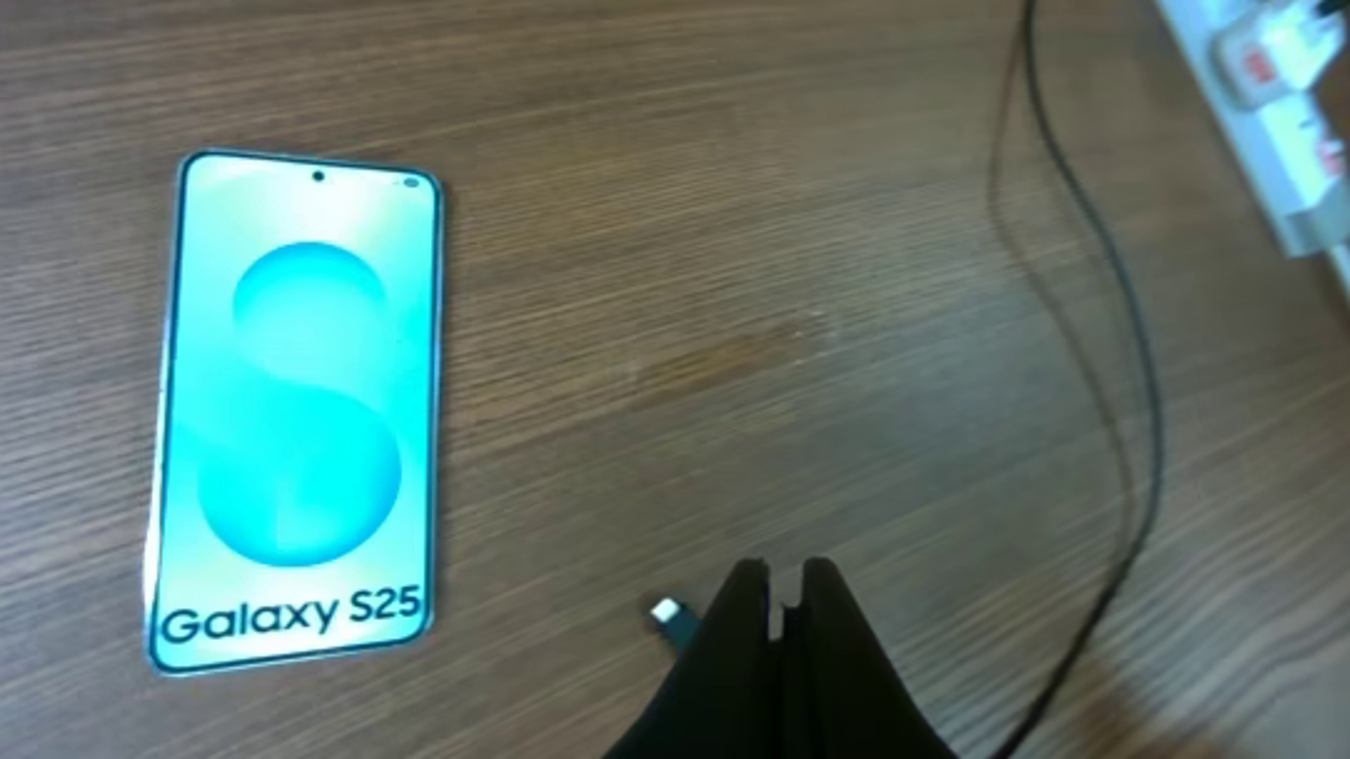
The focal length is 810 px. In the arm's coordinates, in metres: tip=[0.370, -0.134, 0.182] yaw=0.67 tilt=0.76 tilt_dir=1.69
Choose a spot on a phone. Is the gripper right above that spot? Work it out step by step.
Phone: at (288, 563)
Where the gripper would land: (524, 501)
Offset right in the image ≈ -0.065 m
Offset up in the image ≈ -0.016 m
Image right, in the arm's axes = (cos(yaw), sin(yaw)) = (cos(0.67), sin(0.67)) = (0.784, 0.621)
Image up, in the arm's axes = (-sin(yaw), cos(yaw)) = (-0.621, 0.784)
Move = offset right · image right + offset up · image up = -0.065 · (0.784, 0.621) + (-0.016) · (-0.621, 0.784) = (-0.041, -0.053) m
New position = tip + move = (0.370, -0.134) + (-0.041, -0.053) = (0.329, -0.187) m
Distance to move = √((-0.041)² + (-0.053)²) = 0.067 m
Lined up (within 0.02 m)? 0.067 ≥ 0.02, so no
